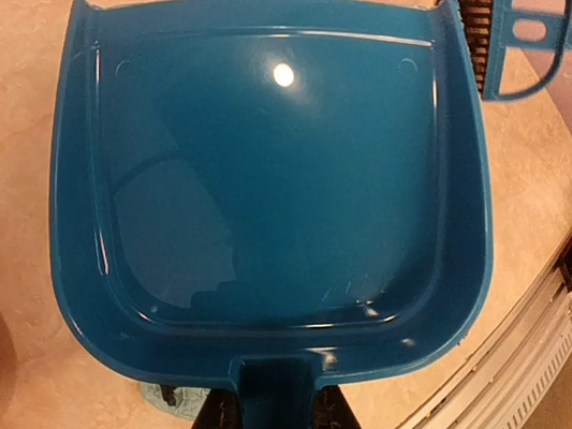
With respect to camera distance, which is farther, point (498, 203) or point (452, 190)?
point (498, 203)

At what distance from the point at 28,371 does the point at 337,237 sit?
23.7 centimetres

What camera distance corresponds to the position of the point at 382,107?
0.11m

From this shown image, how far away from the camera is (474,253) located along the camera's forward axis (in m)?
0.09

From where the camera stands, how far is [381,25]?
10.8cm

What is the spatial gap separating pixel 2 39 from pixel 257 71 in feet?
1.02

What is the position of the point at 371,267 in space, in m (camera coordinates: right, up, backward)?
(0.025, -0.015, -0.107)

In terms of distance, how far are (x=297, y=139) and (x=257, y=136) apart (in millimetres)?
11

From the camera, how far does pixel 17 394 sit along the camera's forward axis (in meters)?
0.20

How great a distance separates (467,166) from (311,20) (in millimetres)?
64

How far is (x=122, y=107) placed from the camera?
10.2 cm

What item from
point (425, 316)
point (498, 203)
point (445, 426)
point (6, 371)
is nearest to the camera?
point (425, 316)

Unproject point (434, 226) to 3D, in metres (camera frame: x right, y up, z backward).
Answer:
(0.044, -0.004, -0.107)

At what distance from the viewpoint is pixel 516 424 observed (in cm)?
32.4

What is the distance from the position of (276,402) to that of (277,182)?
58 mm

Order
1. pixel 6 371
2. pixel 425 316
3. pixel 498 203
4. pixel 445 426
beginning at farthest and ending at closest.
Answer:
pixel 498 203 > pixel 445 426 > pixel 6 371 > pixel 425 316

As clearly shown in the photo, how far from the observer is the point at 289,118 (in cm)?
10.5

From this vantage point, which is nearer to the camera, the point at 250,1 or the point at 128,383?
the point at 250,1

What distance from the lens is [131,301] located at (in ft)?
0.34

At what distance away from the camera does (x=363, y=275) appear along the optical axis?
106mm

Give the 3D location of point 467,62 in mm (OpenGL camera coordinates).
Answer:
(55, 46, -100)

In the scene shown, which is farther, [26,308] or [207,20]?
[26,308]

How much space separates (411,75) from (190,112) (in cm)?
6.8
